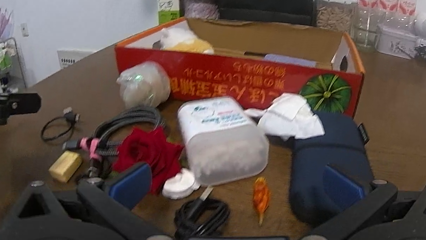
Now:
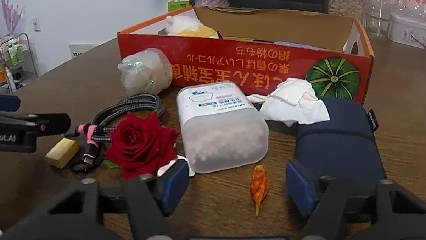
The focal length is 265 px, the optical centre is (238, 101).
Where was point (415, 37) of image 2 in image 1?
[402, 48]
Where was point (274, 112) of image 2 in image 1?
[272, 126]
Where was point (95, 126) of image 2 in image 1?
[97, 140]
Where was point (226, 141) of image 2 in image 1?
[229, 156]
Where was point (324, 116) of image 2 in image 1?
[319, 131]
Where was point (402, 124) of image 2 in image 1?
[390, 135]
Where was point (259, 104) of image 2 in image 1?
[257, 118]
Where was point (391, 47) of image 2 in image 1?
[377, 58]
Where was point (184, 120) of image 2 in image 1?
[188, 136]
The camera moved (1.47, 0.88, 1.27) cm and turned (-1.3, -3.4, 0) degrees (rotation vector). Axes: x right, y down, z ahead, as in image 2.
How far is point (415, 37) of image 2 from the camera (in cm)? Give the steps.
In image 1: (402, 48)
Lens distortion: too large to triangulate
Depth by eye ≈ 54.3 cm
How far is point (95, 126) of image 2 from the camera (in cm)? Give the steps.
In image 1: (97, 140)
Lens distortion: too large to triangulate
Depth by eye ≈ 22.9 cm
